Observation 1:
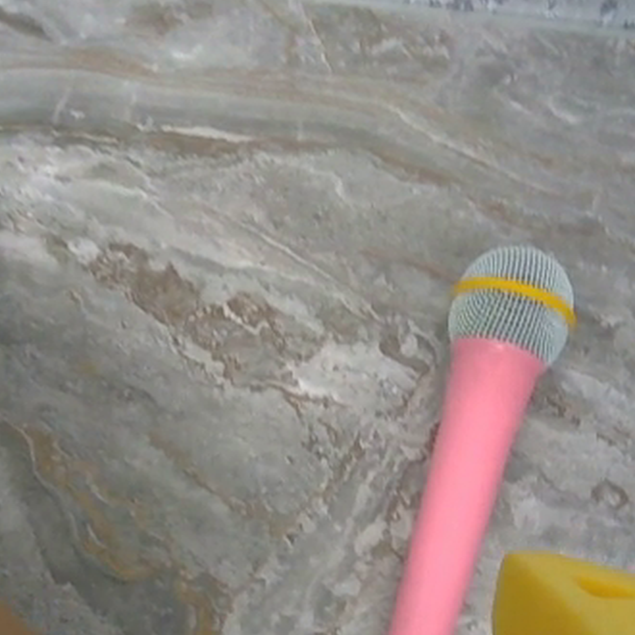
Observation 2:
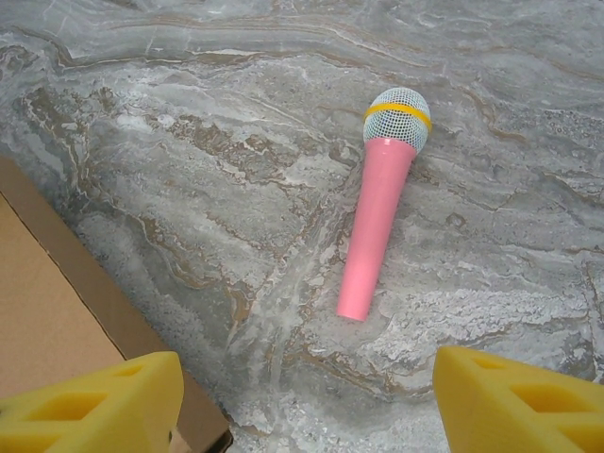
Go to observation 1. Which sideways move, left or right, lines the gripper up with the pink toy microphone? Right.
